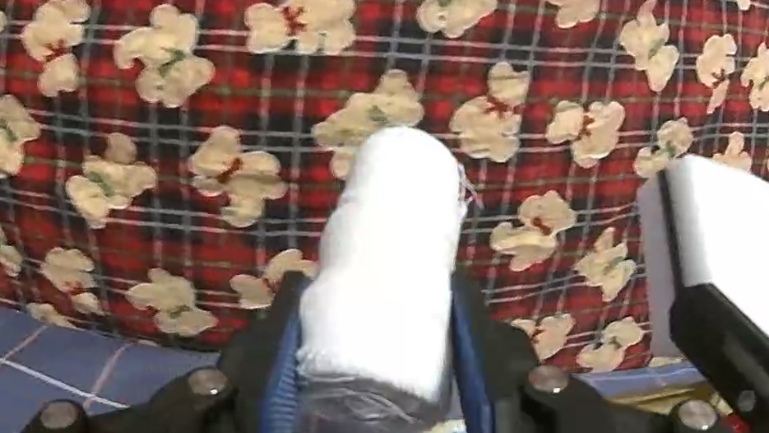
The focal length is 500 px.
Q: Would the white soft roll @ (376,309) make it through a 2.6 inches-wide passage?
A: Yes
